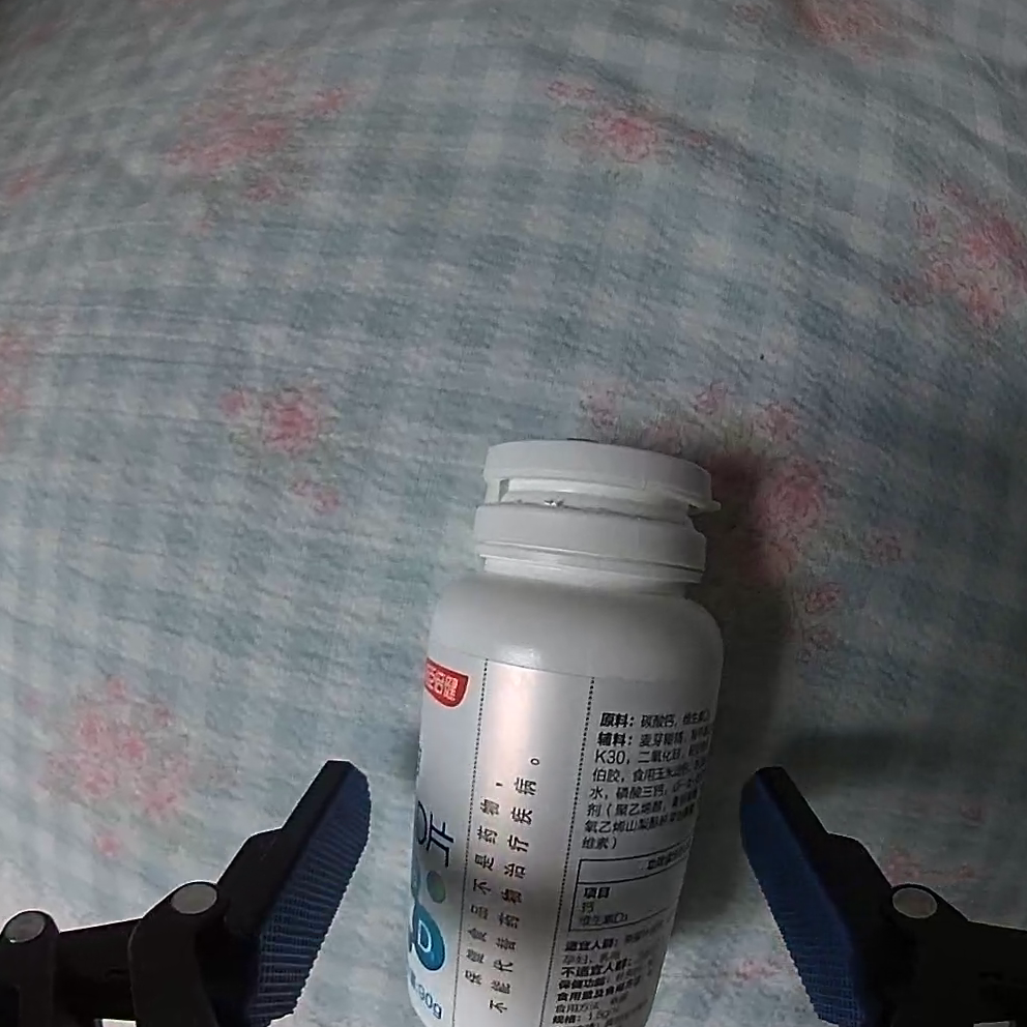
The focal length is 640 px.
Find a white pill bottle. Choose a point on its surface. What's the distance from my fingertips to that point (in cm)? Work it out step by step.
Where the fingertips would meet: at (556, 776), depth ≈ 13.1 cm
White pill bottle: at (574, 762), depth ≈ 8.5 cm
Forward = object depth − fingertip depth = 8.5 − 13.1 = -4.6 cm
Right of the fingertips ≈ 0.3 cm
Down from the fingertips ≈ -1.4 cm
Total distance = √(forward² + right² + down²) = √((-4.6)² + 0.3² + (-1.4)²) = 4.8 cm
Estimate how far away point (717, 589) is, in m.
0.125
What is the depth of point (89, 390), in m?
0.124
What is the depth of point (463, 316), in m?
0.121
